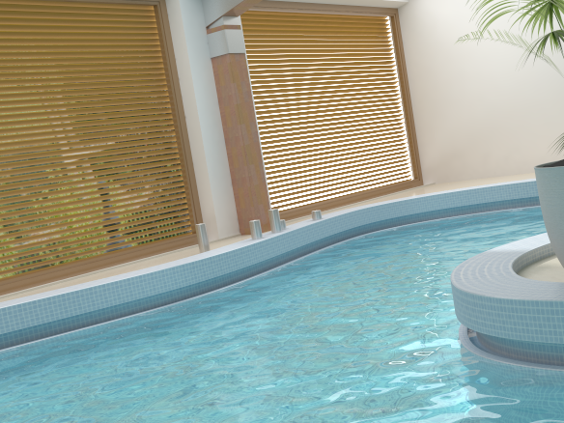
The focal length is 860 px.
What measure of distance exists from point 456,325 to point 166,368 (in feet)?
5.83

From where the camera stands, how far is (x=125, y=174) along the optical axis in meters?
9.88

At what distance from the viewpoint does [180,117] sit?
10.3m

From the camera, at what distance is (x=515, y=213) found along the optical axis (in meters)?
10.4

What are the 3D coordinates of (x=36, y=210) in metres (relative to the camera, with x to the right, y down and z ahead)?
(-2.55, -0.01, 8.98)

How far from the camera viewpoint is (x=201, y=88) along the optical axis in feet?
33.8

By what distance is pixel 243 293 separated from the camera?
769 centimetres

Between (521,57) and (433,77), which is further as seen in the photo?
(433,77)

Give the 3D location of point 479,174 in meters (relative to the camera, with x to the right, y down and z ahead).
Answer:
(3.22, -0.61, 13.89)

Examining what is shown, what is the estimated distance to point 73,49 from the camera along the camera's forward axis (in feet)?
31.3

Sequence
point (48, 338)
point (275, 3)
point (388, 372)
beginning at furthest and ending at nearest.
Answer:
point (275, 3), point (48, 338), point (388, 372)

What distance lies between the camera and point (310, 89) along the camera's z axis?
1277 centimetres

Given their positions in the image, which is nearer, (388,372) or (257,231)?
(388,372)

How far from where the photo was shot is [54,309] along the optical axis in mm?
7010

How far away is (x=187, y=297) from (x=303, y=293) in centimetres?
129

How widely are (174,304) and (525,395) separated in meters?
4.51

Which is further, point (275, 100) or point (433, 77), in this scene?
point (433, 77)

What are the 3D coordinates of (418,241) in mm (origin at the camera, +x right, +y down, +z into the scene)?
(1484, 330, 9251)

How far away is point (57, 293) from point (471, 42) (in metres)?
8.82

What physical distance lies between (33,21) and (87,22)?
0.71 meters

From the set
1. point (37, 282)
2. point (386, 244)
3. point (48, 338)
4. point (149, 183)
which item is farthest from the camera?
point (149, 183)

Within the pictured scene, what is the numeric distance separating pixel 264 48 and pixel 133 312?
5646mm

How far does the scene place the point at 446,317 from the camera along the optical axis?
17.6 ft
